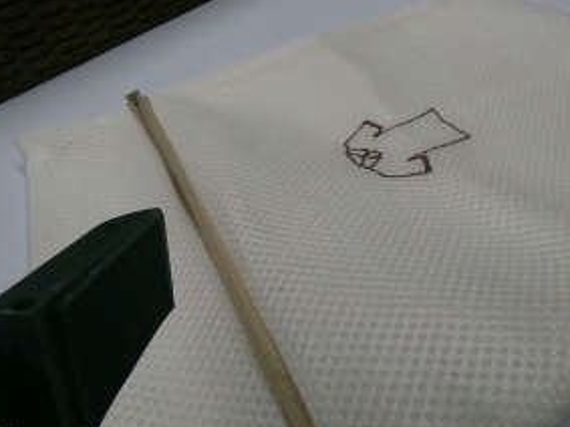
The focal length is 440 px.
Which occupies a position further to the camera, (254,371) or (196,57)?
(196,57)

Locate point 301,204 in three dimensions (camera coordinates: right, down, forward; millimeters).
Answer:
(8, -4, 212)

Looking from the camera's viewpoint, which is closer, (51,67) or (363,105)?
(363,105)

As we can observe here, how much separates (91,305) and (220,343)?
106mm

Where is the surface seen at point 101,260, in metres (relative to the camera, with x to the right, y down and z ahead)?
(-0.029, 0.008, 0.075)

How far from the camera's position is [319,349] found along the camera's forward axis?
155 mm

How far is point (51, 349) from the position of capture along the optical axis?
0.063m

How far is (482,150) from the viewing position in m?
0.219

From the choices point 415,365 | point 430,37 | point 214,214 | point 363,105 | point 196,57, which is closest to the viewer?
point 415,365

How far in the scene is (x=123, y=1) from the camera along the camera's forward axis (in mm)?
402

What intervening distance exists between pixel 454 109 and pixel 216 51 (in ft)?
0.698

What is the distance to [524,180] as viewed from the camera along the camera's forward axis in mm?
198

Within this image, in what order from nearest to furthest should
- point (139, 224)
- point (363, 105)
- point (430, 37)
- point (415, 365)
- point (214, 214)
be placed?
1. point (139, 224)
2. point (415, 365)
3. point (214, 214)
4. point (363, 105)
5. point (430, 37)

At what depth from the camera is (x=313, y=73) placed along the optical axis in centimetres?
30.2

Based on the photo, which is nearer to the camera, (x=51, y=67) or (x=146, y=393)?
(x=146, y=393)

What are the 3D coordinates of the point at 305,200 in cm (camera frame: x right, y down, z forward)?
(1.0, -0.6, 21.4)

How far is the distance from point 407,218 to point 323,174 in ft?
0.175

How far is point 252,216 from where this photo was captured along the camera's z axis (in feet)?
0.687

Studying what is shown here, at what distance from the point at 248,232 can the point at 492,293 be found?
0.106 meters

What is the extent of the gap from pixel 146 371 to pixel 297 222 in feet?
0.281

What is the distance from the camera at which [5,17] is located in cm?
34.8

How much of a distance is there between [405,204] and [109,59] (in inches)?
12.30

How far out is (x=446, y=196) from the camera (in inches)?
7.87
